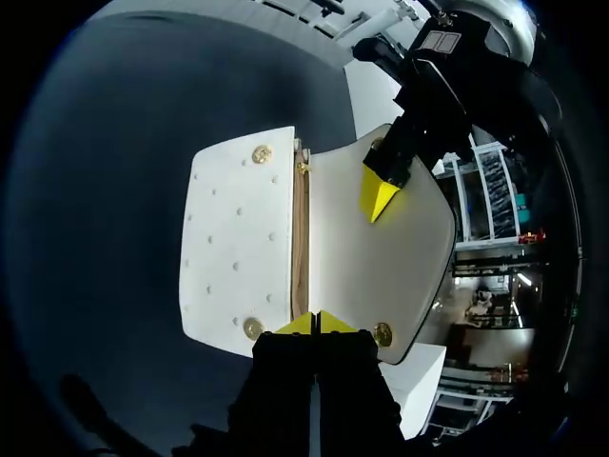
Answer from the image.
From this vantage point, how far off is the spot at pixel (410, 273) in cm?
12.7cm
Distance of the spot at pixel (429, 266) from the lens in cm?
11.7cm
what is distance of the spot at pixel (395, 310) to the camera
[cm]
13.0cm
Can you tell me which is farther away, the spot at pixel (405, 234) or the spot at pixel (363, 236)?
the spot at pixel (363, 236)
